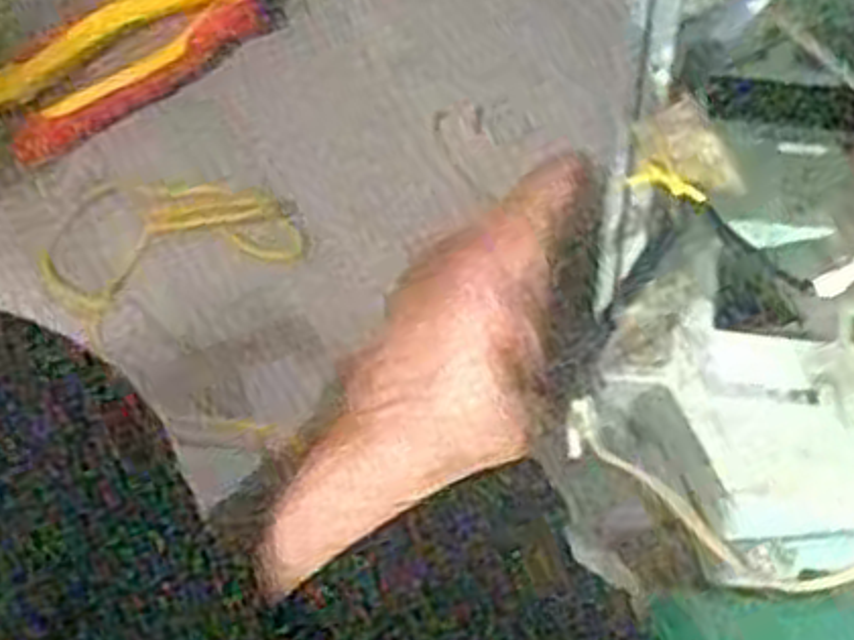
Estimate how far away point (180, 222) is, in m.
0.655
